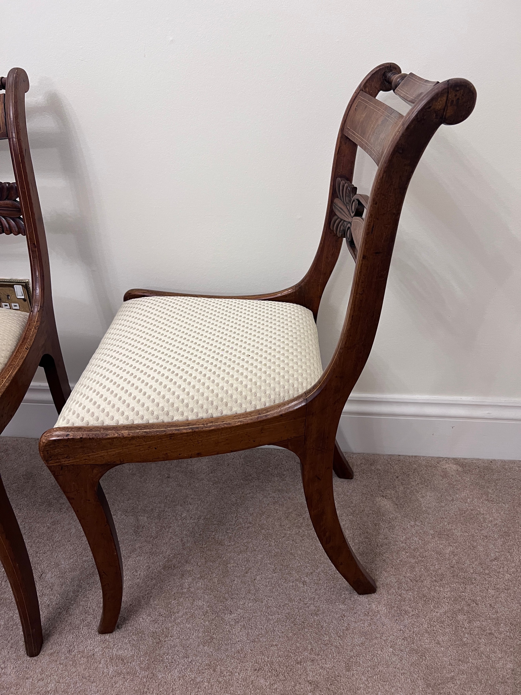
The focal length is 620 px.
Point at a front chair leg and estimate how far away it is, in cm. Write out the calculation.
Location: (96, 532)
Opposite edges: (77, 464), (113, 630)
Size in the image = sqrt((113 - 77)**2 + (630 - 464)**2) = 170 px
Real size ~ 26.0 cm
Depth = focal length * real size / size in the image = 620 * 26.0 / 170 = 94.8 cm
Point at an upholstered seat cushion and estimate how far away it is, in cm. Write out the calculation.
Location: (195, 361)
Opposite edges: (76, 384), (316, 338)
Size in the image = sqrt((316 - 76)**2 + (384 - 338)**2) = 244 px
Real size ~ 37.9 cm
Depth = focal length * real size / size in the image = 620 * 37.9 / 244 = 96.3 cm
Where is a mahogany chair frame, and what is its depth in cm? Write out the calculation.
Location: (344, 367)
Opposite edges: (102, 630), (465, 80)
Size in the image = sqrt((465 - 102)**2 + (630 - 80)**2) = 659 px
Real size ~ 95.5 cm
Depth = focal length * real size / size in the image = 620 * 95.5 / 659 = 89.8 cm
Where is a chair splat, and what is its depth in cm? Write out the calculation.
Location: (348, 214)
Opposite edges: (345, 179), (355, 259)
Size in the image = sqrt((355 - 345)**2 + (259 - 179)**2) = 81 px
Real size ~ 12.6 cm
Depth = focal length * real size / size in the image = 620 * 12.6 / 81 = 96.4 cm
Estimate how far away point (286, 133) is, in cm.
112.0
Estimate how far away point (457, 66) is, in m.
1.051
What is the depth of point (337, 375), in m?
0.879
